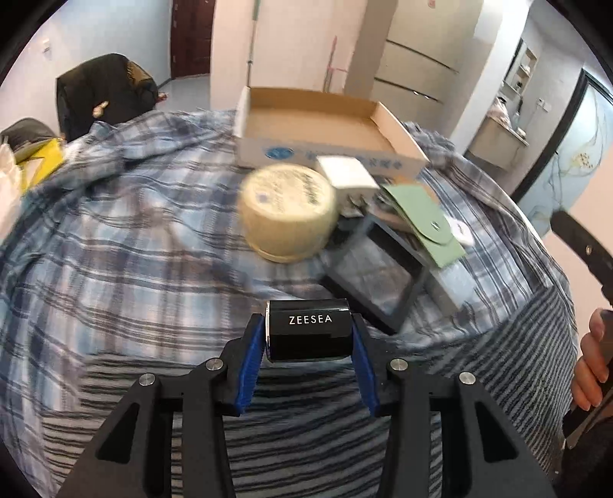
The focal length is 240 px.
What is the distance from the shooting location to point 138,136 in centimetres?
23.0

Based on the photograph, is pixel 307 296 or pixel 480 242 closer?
pixel 307 296

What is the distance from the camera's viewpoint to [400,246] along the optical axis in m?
0.179

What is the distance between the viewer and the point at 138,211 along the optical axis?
18.6 centimetres

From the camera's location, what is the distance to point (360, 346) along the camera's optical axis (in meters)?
0.091

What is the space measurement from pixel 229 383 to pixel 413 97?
1529 mm

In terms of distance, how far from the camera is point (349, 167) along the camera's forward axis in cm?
21.3

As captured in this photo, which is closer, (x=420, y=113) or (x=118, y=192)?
(x=118, y=192)

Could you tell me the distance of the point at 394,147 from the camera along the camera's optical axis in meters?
0.326

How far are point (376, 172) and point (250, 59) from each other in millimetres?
1500

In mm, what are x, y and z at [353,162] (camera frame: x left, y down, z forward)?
(-48, -96, 220)

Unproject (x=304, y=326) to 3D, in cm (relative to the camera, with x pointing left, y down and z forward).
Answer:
(0.1, 2.9, 10.0)

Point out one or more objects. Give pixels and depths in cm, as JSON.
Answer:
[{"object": "striped cloth", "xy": [306, 433], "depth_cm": 9.9}]

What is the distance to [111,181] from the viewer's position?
0.197m

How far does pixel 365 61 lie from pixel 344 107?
1.147 metres

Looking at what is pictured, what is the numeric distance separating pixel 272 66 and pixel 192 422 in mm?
1738

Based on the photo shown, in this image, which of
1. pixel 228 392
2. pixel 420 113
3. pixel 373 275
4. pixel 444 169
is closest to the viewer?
pixel 228 392

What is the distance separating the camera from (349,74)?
1236 millimetres
